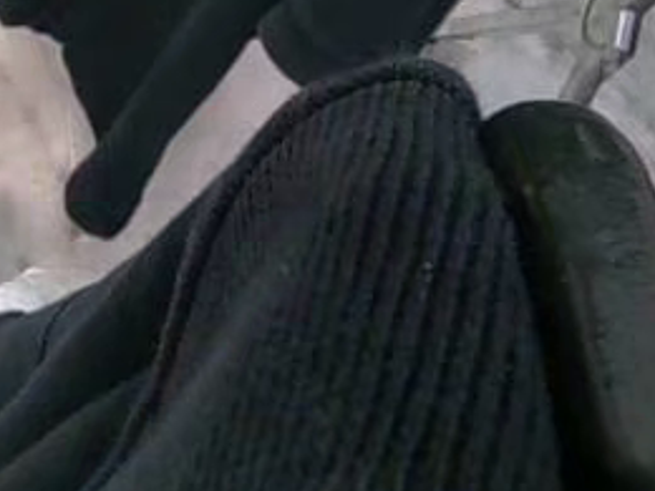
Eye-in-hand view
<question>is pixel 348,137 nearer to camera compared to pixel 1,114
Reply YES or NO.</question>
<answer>YES</answer>
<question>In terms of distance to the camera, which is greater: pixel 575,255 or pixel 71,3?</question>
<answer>Pixel 71,3, by depth.</answer>
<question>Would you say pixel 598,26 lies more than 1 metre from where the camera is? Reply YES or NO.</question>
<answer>NO</answer>
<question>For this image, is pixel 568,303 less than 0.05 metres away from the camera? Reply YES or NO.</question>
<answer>NO</answer>
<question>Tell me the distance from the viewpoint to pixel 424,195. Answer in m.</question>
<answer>About 0.070 metres.</answer>
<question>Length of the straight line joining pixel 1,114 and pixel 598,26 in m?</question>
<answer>About 0.512 metres.</answer>
